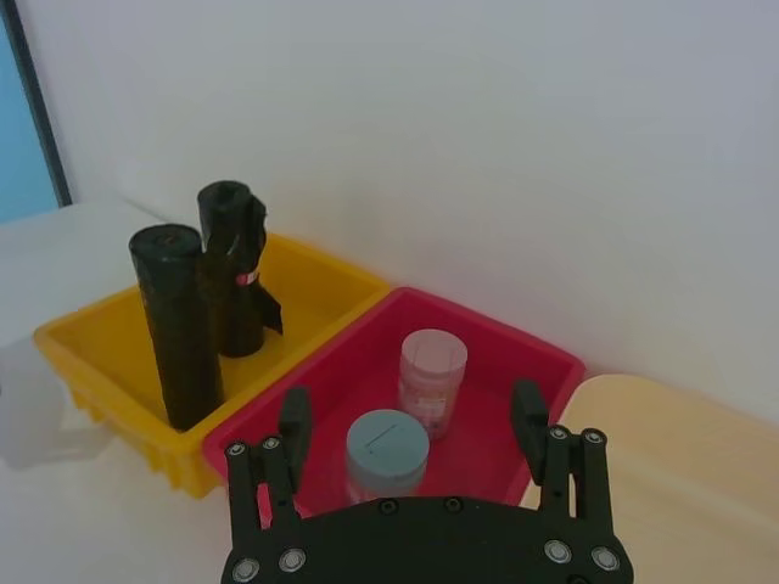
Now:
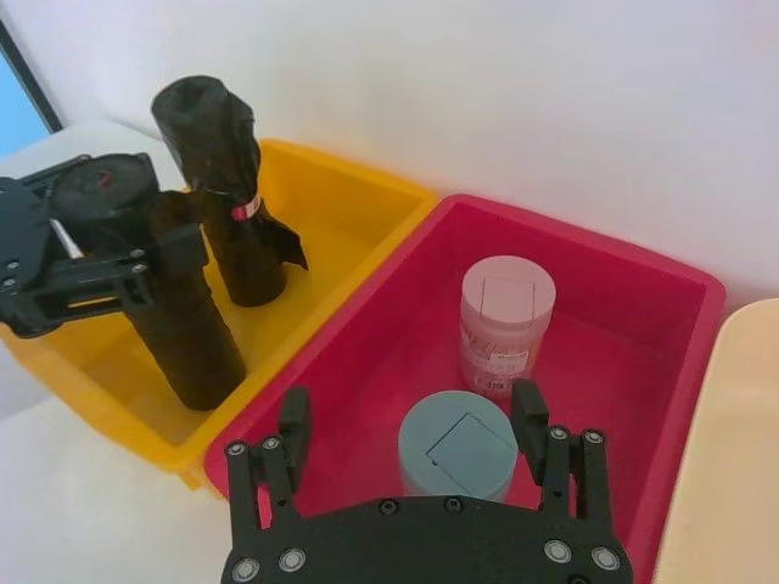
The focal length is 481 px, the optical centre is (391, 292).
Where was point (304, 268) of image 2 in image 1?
[279, 332]
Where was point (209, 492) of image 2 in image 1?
[186, 490]
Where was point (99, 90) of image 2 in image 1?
[119, 177]
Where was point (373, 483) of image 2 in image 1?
[319, 492]
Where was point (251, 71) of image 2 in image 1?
[259, 181]
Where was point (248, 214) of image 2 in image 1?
[248, 281]
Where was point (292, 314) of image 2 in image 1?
[266, 366]
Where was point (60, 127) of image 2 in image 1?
[70, 202]
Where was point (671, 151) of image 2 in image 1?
[546, 268]
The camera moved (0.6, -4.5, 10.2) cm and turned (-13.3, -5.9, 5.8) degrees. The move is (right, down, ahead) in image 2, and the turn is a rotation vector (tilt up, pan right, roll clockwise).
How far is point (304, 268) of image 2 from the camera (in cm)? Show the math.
Same point in image 1: (279, 332)
Lens distortion: small
Corrected for the turn = (279, 332) rotated by (13.3, 5.9, -5.8) degrees = (329, 229)
Shift in y = 229 − 268 = -39 px
Pixels from centre = 229 − 292 = -63 px
Depth = (focal length × move down − pixels from centre × move ahead) / shift = (481 × (-4.5) − (-63) × 10.2) / (-39) = (-2164.5 − (-642.6)) / (-39) = -1521.9 / (-39) = 39.0 cm
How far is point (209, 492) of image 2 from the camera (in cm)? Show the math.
Same point in image 1: (186, 490)
Lens distortion: small
Corrected for the turn = (186, 490) rotated by (13.3, 5.9, -5.8) degrees = (267, 379)
Shift in y = 379 − 492 = -113 px
Pixels from centre = 379 − 292 = 87 px
Depth = (focal length × move down − pixels from centre × move ahead) / shift = (481 × (-4.5) − 87 × 10.2) / (-113) = (-2164.5 − 887.4) / (-113) = -3051.9 / (-113) = 27.0 cm
